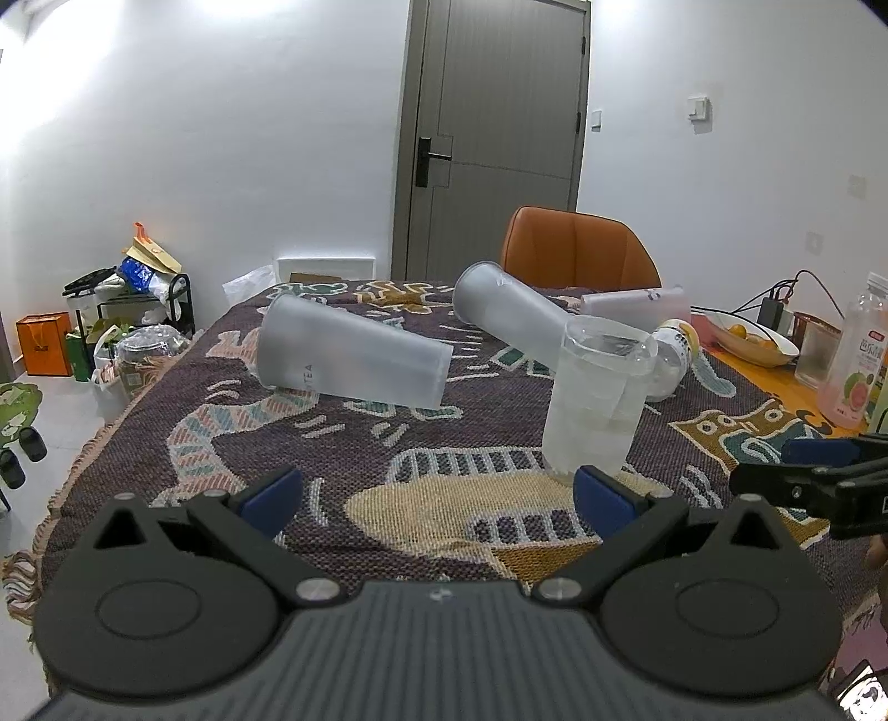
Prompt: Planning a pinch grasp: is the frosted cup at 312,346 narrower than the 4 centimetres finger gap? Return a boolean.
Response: false

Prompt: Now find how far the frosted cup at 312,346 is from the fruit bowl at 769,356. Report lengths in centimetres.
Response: 66.6 centimetres

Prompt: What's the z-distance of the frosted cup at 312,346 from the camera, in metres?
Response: Close to 0.308 metres.

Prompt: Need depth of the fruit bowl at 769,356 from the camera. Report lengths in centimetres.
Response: Approximately 51.2 centimetres.

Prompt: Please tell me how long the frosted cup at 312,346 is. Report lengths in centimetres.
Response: It's about 14.8 centimetres long.

